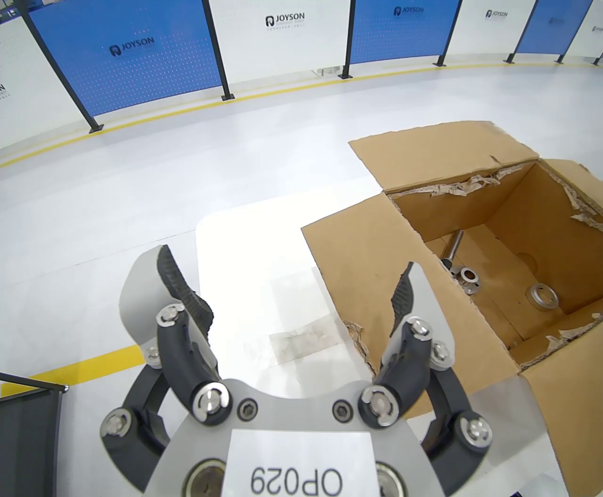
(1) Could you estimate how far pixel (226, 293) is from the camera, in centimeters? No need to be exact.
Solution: The camera is 40 cm from pixel (226, 293).
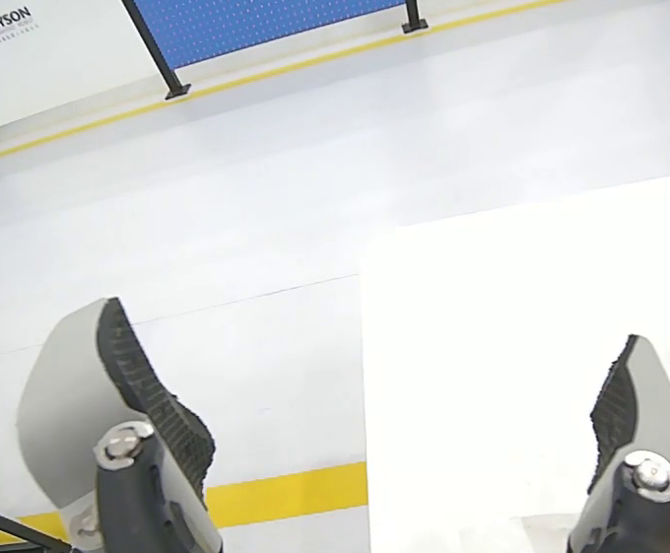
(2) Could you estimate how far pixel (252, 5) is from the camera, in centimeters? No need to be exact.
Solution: The camera is 260 cm from pixel (252, 5).
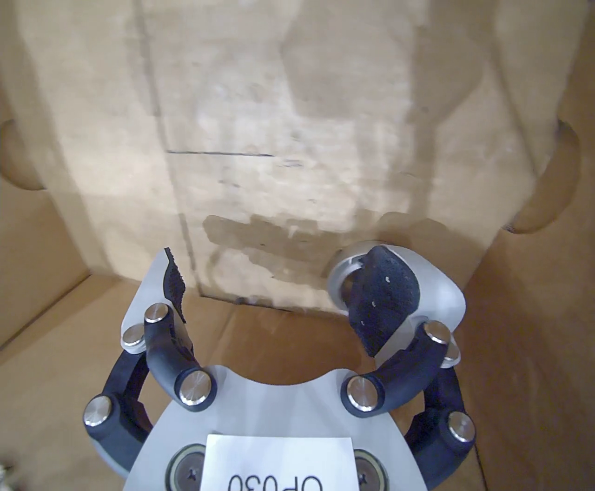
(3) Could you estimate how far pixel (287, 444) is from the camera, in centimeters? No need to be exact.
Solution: The camera is 6 cm from pixel (287, 444).
